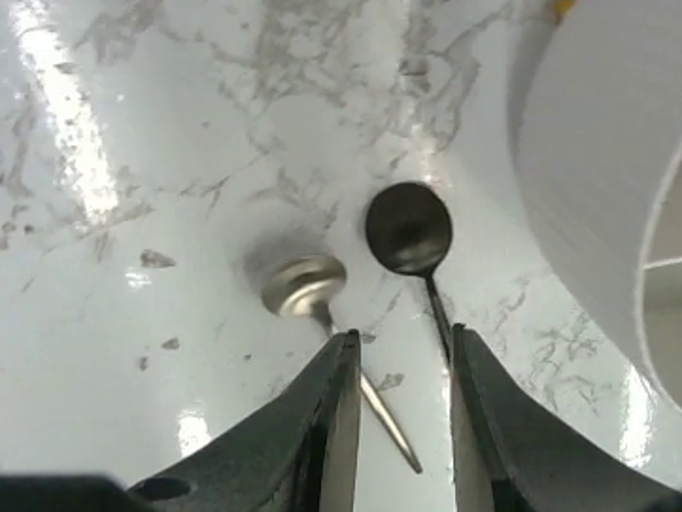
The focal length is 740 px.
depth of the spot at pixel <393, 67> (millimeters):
232
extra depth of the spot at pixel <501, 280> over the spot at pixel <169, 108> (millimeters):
58
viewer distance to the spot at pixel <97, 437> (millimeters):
275
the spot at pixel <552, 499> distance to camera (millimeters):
69
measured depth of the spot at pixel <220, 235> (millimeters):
247
